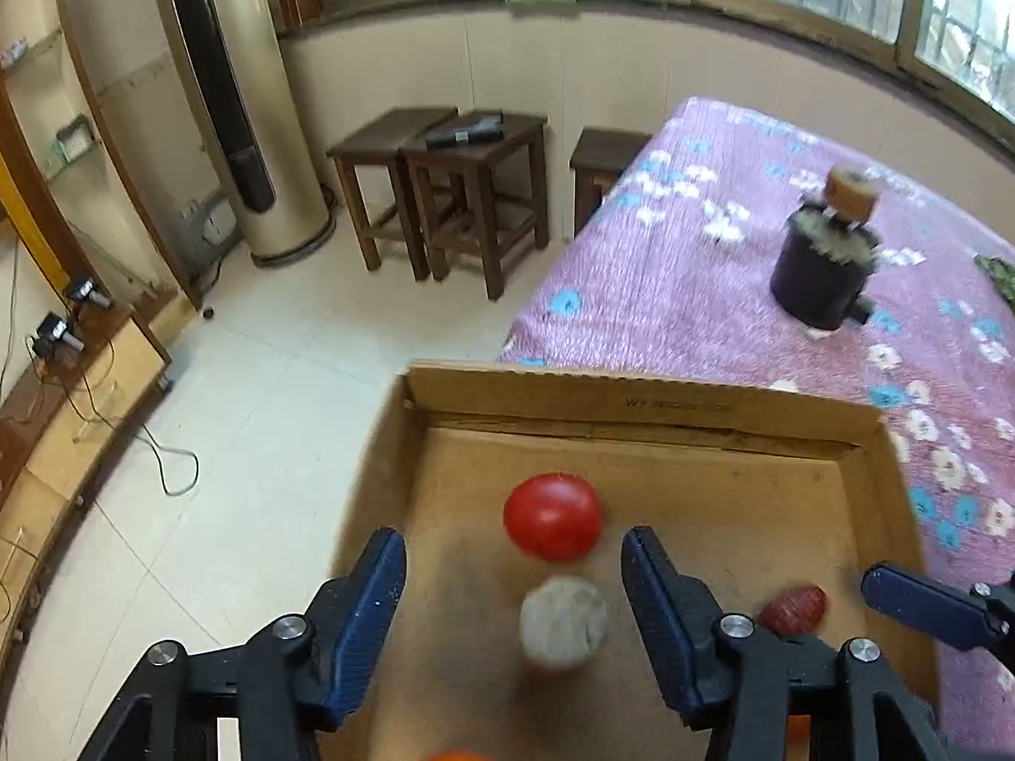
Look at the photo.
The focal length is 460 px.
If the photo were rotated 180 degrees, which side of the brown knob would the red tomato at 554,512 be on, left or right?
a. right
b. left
a
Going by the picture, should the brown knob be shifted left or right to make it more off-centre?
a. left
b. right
b
